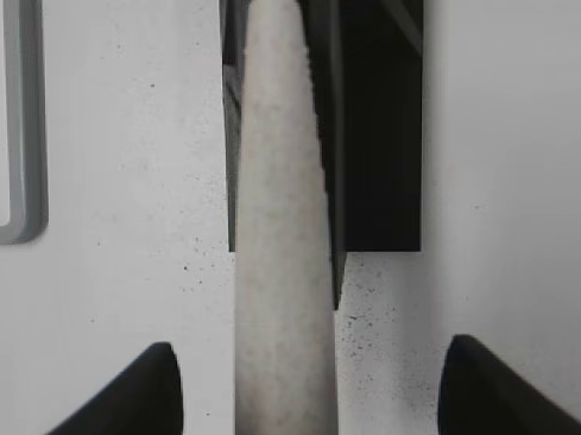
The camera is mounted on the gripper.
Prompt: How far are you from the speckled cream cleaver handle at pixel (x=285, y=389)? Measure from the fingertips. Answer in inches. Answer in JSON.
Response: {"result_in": 0.9}

